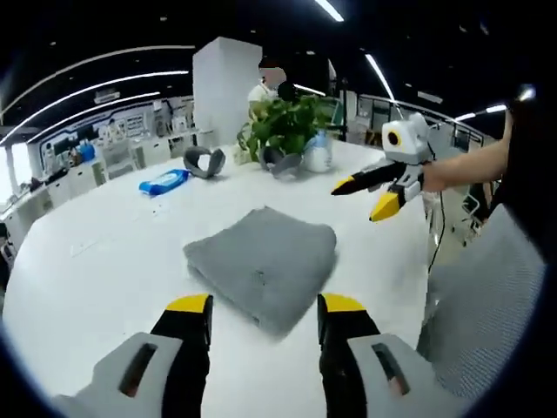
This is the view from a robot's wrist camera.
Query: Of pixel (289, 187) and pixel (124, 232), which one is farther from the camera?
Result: Pixel (289, 187).
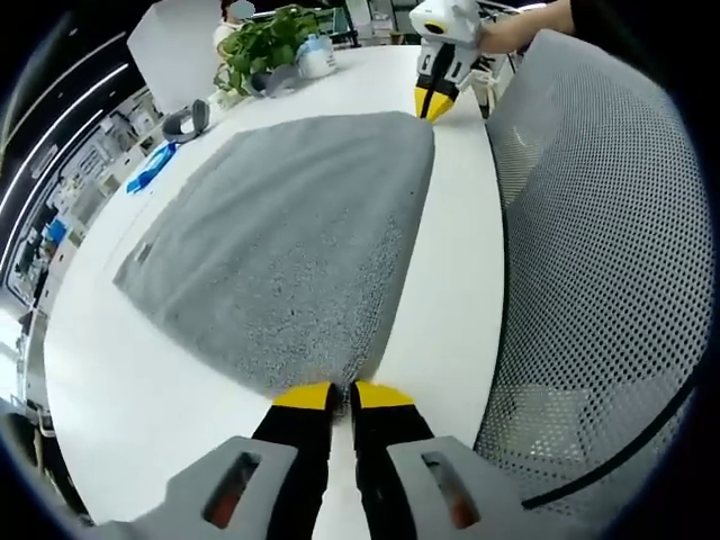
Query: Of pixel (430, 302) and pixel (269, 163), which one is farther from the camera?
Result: Pixel (269, 163).
